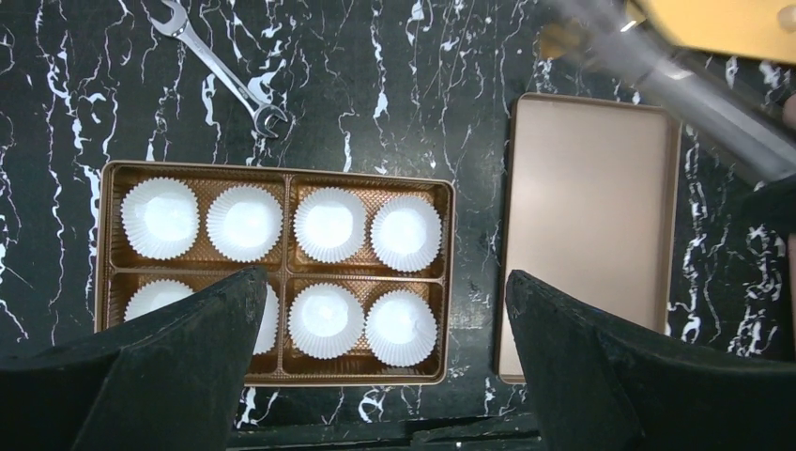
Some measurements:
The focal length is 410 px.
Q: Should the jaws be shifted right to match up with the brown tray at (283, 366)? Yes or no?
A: no
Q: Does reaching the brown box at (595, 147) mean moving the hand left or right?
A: Should be right.
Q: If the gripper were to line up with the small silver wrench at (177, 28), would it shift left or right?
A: I'd say left.
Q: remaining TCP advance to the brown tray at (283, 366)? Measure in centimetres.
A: Still 6.4 cm.
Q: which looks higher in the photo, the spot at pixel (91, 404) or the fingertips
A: In the photo, the fingertips appear higher than the spot at pixel (91, 404).
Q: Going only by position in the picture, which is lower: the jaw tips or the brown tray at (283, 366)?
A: The brown tray at (283, 366) is lower in the picture.
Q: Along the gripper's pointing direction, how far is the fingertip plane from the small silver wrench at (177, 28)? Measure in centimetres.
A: About 33.3 cm, forward only.
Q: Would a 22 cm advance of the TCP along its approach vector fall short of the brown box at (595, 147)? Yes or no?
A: yes
